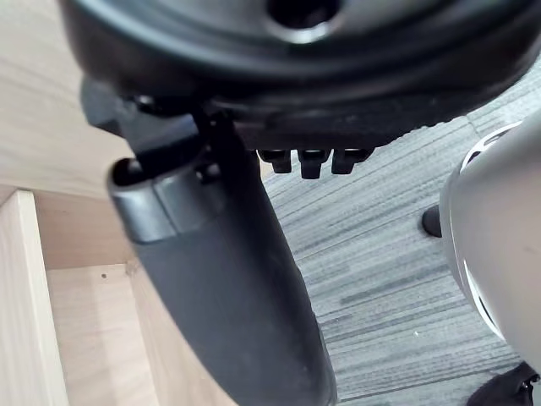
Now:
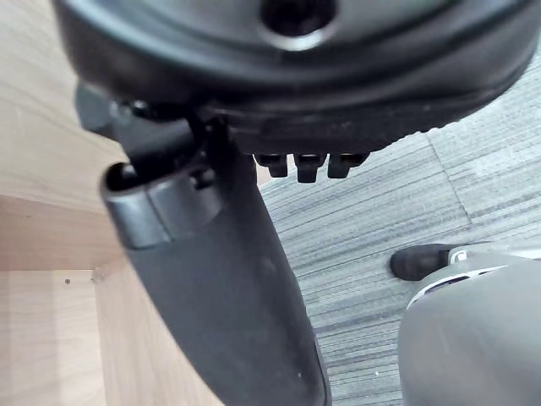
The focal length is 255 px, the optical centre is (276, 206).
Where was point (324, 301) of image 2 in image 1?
[354, 269]
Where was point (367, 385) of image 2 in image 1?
[407, 346]
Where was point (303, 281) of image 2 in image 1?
[330, 252]
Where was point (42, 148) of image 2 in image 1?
[73, 137]
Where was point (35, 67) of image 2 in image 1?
[59, 49]
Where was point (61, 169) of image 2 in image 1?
[92, 159]
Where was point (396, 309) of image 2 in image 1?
[430, 269]
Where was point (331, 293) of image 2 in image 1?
[362, 261]
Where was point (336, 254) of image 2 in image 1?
[362, 222]
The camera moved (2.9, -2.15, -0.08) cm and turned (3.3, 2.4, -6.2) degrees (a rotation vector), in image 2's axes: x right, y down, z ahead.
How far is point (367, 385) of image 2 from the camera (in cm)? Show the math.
Same point in image 1: (407, 346)
Lens distortion: small
Corrected for the turn = (407, 346) rotated by (-3.3, -2.4, 6.2) degrees = (381, 376)
Shift in x = 381 - 367 = 14 px
Pixels from centre = 381 - 276 = 105 px
Depth = (focal length * move right - pixels from centre * move ahead) / shift = (255 * 2.9 - 105 * (-0.08)) / 14 = (739.5 - (-8.4)) / 14 = 747.9 / 14 = 53.4 cm
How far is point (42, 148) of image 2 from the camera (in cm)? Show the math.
Same point in image 1: (73, 137)
Lens distortion: small
Corrected for the turn = (73, 137) rotated by (-3.3, -2.4, 6.2) degrees = (67, 128)
Shift in x = 67 - 42 = 25 px
Pixels from centre = 67 - 276 = -209 px
Depth = (focal length * move right - pixels from centre * move ahead) / shift = (255 * 2.9 - (-209) * (-0.08)) / 25 = (739.5 - 16.72) / 25 = 722.78 / 25 = 28.9 cm
